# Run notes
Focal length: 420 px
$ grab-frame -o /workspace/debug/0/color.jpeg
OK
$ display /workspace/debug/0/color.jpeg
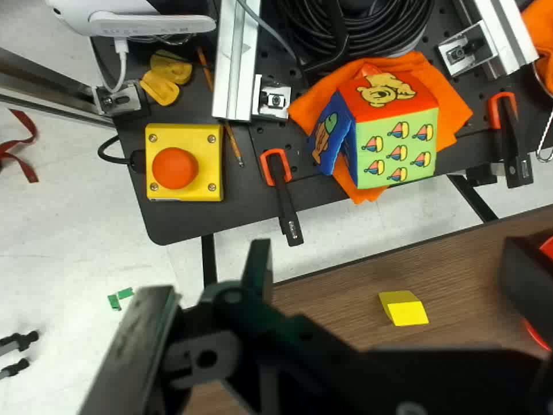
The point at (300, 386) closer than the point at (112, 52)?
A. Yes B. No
A.
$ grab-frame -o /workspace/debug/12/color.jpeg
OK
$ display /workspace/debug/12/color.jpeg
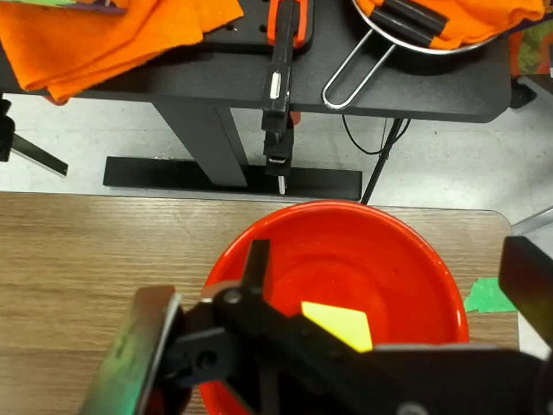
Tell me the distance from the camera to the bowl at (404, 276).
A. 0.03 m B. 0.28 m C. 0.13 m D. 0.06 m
B.
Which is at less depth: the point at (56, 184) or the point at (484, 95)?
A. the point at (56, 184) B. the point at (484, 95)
B.
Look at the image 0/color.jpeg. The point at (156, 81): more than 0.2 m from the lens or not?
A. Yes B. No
A.
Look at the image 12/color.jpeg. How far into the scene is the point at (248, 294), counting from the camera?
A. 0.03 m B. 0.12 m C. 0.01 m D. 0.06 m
B.
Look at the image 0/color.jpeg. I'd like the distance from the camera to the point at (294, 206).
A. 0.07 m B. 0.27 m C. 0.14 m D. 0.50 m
D.
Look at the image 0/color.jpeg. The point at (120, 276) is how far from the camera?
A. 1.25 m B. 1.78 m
A.
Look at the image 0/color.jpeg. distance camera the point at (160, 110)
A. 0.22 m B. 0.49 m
B.
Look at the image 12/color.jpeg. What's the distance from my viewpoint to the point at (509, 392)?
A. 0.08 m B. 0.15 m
A.
